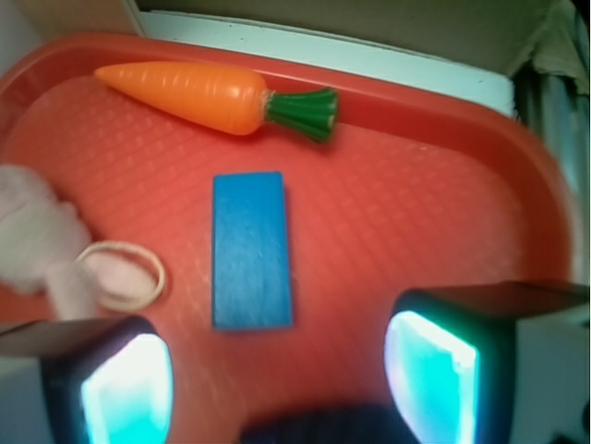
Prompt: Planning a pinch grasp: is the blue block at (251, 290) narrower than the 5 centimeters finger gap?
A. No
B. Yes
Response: B. Yes

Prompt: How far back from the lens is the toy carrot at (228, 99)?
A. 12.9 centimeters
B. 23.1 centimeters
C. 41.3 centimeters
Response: A. 12.9 centimeters

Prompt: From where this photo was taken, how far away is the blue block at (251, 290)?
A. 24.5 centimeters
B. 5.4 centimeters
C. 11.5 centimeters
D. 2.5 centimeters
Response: C. 11.5 centimeters

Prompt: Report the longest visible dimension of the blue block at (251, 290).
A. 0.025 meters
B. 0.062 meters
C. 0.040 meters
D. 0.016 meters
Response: B. 0.062 meters

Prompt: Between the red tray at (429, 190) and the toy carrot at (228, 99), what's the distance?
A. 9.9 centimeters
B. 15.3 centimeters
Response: A. 9.9 centimeters

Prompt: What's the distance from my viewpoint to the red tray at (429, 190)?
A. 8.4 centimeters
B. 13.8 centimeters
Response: B. 13.8 centimeters

